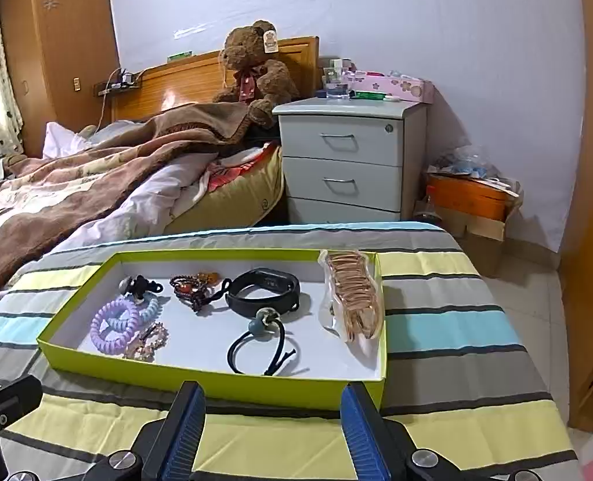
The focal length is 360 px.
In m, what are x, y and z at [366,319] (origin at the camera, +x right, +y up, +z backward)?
(0.049, -0.053, -0.237)

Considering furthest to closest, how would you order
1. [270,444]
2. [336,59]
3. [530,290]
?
[336,59] → [530,290] → [270,444]

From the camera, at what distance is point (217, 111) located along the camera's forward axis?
1228mm

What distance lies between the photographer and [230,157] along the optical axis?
1129mm

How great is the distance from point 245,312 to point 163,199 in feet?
1.963

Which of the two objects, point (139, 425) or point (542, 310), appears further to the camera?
point (542, 310)

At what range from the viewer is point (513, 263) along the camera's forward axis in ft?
4.116

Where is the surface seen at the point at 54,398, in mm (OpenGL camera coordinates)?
(-195, -120, -218)

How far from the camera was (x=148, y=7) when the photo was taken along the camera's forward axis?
67.26 inches

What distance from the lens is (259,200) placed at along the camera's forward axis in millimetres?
1116

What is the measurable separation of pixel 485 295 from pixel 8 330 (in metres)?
0.513

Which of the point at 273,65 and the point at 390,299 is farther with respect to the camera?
the point at 273,65

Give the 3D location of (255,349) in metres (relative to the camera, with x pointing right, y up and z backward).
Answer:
(-0.031, -0.083, -0.265)

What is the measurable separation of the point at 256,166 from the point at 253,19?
0.901 meters

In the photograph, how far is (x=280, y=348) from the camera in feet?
0.809

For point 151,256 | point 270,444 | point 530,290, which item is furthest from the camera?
point 530,290

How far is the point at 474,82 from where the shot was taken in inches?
44.99

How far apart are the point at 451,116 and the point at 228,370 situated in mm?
1328

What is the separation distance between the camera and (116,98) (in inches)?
78.14

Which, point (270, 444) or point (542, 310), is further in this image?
point (542, 310)

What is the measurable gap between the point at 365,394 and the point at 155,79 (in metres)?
2.128

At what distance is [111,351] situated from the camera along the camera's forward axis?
261 millimetres

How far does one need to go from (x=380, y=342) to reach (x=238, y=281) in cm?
15.1
